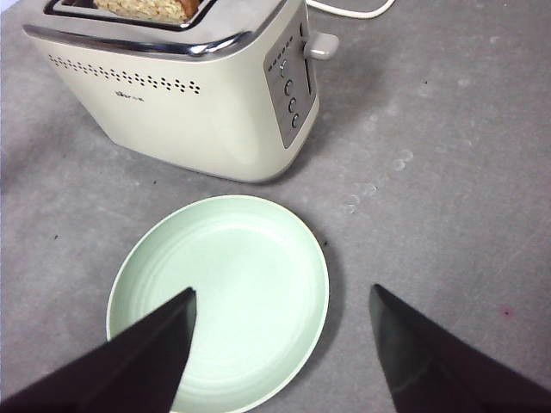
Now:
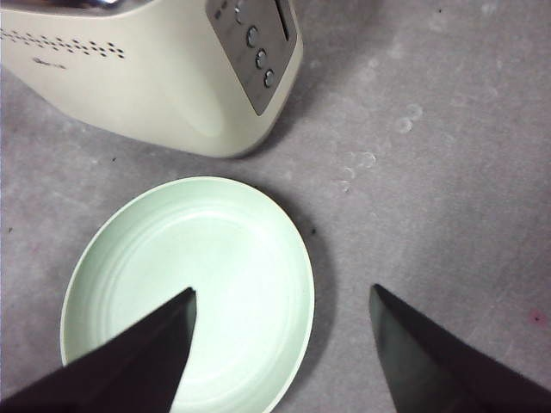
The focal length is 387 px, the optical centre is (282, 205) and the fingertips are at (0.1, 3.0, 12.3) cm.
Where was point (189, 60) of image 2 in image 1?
[246, 99]
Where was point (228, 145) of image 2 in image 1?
[258, 172]
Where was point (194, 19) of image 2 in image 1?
[254, 69]
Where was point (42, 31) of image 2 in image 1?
[138, 70]
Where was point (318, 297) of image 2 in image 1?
[330, 294]
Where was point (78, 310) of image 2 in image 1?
[122, 301]
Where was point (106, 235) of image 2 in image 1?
[149, 240]
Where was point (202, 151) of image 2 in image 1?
[235, 175]
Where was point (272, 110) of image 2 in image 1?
[295, 146]
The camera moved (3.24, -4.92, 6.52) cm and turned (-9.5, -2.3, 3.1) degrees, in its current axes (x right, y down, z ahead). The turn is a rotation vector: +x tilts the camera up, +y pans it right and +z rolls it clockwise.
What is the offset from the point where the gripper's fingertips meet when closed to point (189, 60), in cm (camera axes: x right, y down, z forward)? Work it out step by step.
In image 1: (246, 99)
Lens distortion: small
Corrected for the turn = (246, 99) rotated by (9.5, 2.3, -3.1) degrees = (252, 28)
Parallax in x = 252 − 189 = 63 px
Pixels from centre = 252 − 282 = -30 px
Depth = (focal length × move right − pixels from centre × move ahead) / parallax = (387 × 3.24 − (-30) × 6.52) / 63 = (1253.88 − (-195.6)) / 63 = 1449.48 / 63 = 23.0 cm
Right of the camera = (x − centre x) × depth / focal length = (189 − 282) × 23.0 / 387 = -5.5 cm
Down from the camera = (y − centre y) × depth / focal length = (60 − 205) × 23.0 / 387 = -8.6 cm
From the fingertips = (right, down, depth) − fingertips = (-5.5, -8.6, 23.0) − (0.1, 3.0, 12.3) = (-5.6, -11.6, 10.7) cm
Is that point where the fingertips would close? no
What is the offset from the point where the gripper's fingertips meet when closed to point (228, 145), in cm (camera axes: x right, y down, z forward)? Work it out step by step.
In image 1: (258, 172)
Lens distortion: small
Corrected for the turn = (258, 172) rotated by (9.5, 2.3, -3.1) degrees = (270, 107)
Parallax in x = 270 − 228 = 42 px
Pixels from centre = 270 − 282 = -12 px
Depth = (focal length × move right − pixels from centre × move ahead) / parallax = (387 × 3.24 − (-12) × 6.52) / 42 = (1253.88 − (-78.24)) / 42 = 1332.12 / 42 = 31.7 cm
Right of the camera = (x − centre x) × depth / focal length = (228 − 282) × 31.7 / 387 = -4.4 cm
Down from the camera = (y − centre y) × depth / focal length = (145 − 205) × 31.7 / 387 = -4.9 cm
From the fingertips = (right, down, depth) − fingertips = (-4.4, -4.9, 31.7) − (0.1, 3.0, 12.3) = (-4.5, -7.9, 19.4) cm
Is that point where the fingertips would close? no
